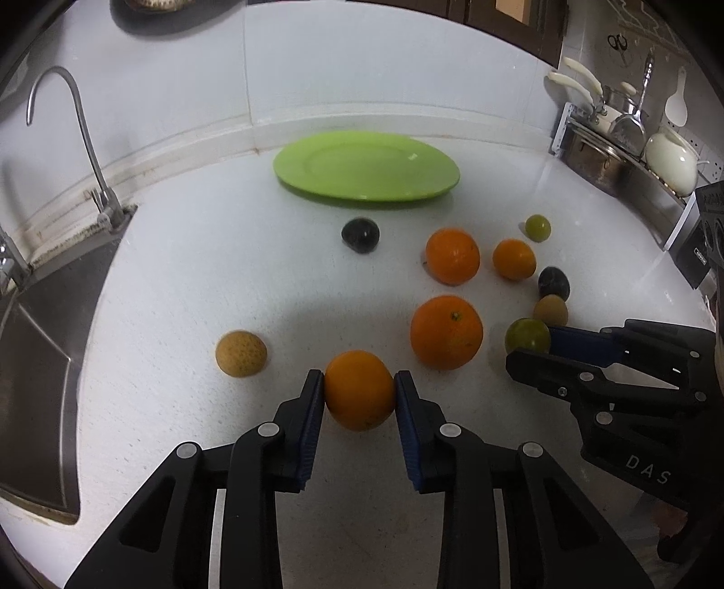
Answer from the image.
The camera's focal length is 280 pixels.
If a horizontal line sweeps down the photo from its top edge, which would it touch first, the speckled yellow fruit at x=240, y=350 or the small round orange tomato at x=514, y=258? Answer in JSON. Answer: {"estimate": "the small round orange tomato"}
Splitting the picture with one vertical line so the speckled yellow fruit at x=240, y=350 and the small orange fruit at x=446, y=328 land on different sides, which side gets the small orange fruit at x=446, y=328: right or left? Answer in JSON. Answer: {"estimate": "right"}
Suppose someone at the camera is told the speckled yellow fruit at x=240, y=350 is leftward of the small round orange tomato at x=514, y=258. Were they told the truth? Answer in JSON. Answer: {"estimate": "yes"}
